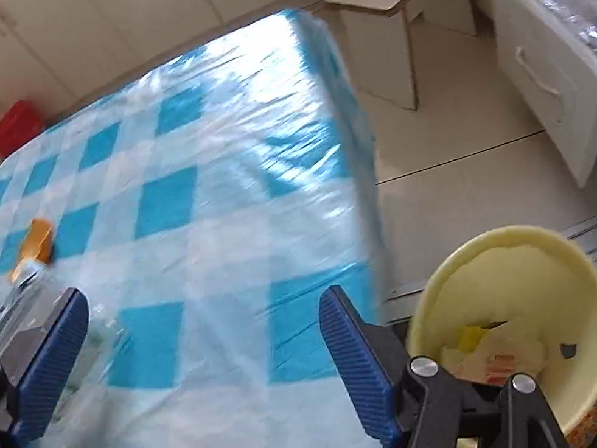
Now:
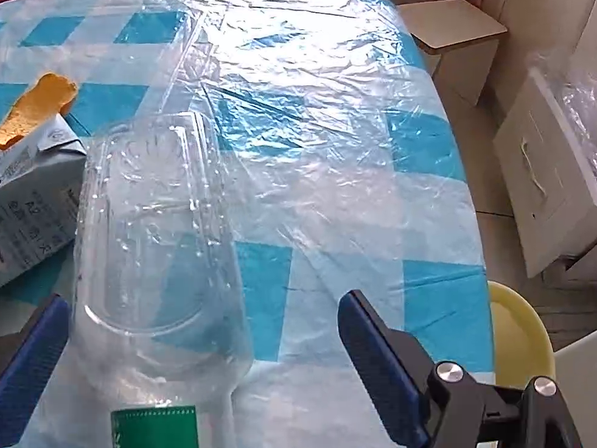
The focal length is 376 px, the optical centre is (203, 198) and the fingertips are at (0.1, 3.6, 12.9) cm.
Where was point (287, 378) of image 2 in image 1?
[183, 399]
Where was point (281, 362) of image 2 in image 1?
[180, 387]
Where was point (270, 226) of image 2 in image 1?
[170, 289]
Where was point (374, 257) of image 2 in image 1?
[244, 289]
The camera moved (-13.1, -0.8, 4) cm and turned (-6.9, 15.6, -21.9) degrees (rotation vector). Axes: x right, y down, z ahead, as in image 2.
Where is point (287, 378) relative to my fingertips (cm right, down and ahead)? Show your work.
Same point in image 1: (183, 399)
Lens distortion: too large to triangulate
Depth ≈ 13.8 cm
Right of the camera ≈ 3.4 cm
Down from the camera ≈ 7.3 cm
From the fingertips = (right, down, depth) - fingertips = (3.4, 7.3, 13.8) - (0.1, 3.6, 12.9) = (3.3, 3.7, 0.9) cm
Between the fingers? no
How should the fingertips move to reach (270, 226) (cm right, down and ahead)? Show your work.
Same point in image 1: (170, 289)
Lens distortion: small
With the camera's turn undone = (170, 289) rotated by (6.9, -15.6, 21.9) degrees = (40, 208)
Parallax in x = 40 - 270 = -230 px
Pixels from centre = 40 - 203 = -163 px
Depth = (focal length × move right - pixels from centre × move ahead) / parallax = (376 × (-13.1) - (-163) × 4) / (-230) = (-4925.6 - (-652)) / (-230) = -4273.6 / (-230) = 18.6 cm
Right of the camera = (x - centre x) × depth / focal length = (270 - 203) × 18.6 / 376 = 3.3 cm
Down from the camera = (y - centre y) × depth / focal length = (226 - 198) × 18.6 / 376 = 1.4 cm
From the fingertips = (right, down, depth) - fingertips = (3.3, 1.4, 18.6) - (0.1, 3.6, 12.9) = (3.2, -2.2, 5.7) cm
Between the fingers? no
